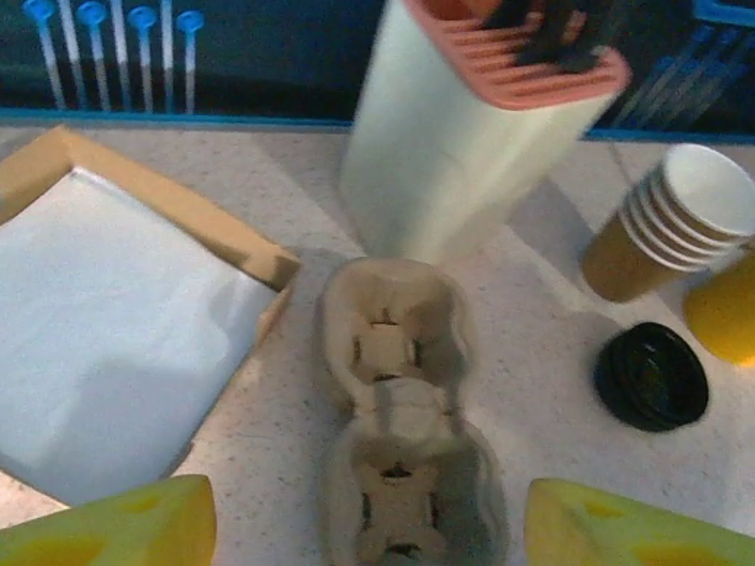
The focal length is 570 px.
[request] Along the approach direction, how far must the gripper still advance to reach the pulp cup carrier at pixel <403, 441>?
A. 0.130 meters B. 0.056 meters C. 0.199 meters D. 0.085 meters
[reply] C
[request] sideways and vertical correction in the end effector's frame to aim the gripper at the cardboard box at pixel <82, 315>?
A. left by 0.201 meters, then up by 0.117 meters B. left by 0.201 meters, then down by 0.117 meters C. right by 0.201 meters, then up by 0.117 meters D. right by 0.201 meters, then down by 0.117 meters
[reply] B
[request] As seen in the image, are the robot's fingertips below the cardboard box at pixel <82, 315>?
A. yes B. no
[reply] A
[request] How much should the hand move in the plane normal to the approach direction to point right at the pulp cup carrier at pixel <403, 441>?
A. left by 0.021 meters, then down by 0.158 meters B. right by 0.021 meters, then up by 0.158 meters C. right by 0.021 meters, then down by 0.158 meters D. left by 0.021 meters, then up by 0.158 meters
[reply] C
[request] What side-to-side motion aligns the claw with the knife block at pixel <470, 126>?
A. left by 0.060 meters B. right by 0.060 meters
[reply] B
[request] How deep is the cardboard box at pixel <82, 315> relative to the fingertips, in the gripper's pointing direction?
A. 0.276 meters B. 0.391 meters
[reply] A
